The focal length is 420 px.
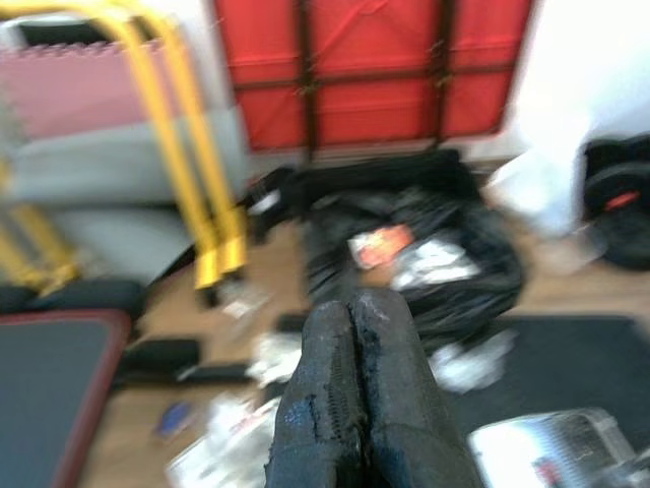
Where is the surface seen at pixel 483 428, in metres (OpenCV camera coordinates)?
(0.296, 0.364, 0.807)

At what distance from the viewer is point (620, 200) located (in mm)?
1133

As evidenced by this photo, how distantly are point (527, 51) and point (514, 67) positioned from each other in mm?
57

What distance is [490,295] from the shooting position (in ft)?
2.792

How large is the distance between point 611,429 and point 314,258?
0.672m

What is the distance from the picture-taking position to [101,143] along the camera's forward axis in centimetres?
97.6

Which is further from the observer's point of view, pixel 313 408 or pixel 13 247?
pixel 13 247

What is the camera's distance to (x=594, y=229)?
1.125 m

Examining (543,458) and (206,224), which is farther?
(206,224)

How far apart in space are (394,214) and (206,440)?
63.8 cm

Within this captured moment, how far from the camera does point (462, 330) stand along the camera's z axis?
870 millimetres

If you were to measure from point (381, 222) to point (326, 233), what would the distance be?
5.71 inches

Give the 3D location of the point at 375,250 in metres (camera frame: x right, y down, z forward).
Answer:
(0.099, 0.016, 0.967)

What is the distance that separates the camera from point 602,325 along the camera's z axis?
3.165ft

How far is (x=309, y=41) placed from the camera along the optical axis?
1016 millimetres

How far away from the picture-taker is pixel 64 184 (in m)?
0.935

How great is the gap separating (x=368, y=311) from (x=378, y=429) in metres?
0.024

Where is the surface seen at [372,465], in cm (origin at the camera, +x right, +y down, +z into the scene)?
(0.6, 3.2, 6.0)

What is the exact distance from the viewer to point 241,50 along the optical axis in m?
1.043

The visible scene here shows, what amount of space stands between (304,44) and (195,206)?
49.0cm

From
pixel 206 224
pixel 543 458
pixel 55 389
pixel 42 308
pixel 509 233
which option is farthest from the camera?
pixel 206 224

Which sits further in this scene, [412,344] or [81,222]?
[81,222]

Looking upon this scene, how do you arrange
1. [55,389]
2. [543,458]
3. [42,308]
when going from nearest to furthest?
[55,389], [42,308], [543,458]
